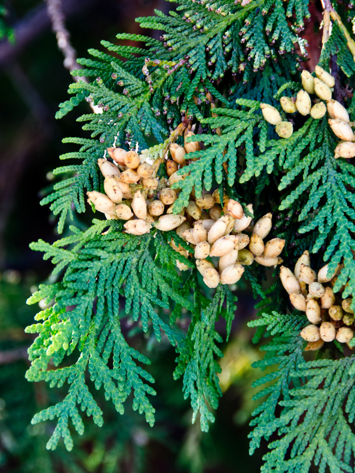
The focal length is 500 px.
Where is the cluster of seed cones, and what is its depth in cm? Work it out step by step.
Pixel: (191, 221)
Edges: (97, 162), (278, 263)
Apparent span = √((278 - 97)² + (263 - 162)²) = 207 px
Physical span ≈ 6.7 cm
Depth = focal length · physical span / apparent span = 500 · 6.7 / 207 = 16.2 cm
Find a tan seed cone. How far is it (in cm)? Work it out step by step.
Pixel: (169, 222)
Edges: (155, 226), (185, 217)
Apparent span = √((185 - 155)² + (226 - 217)²) = 31 px
Physical span ≈ 1.0 cm
Depth = focal length · physical span / apparent span = 500 · 1.0 / 31 = 16.1 cm
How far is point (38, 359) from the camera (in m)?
0.158
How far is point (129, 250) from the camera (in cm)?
17.2
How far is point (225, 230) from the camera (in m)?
0.158
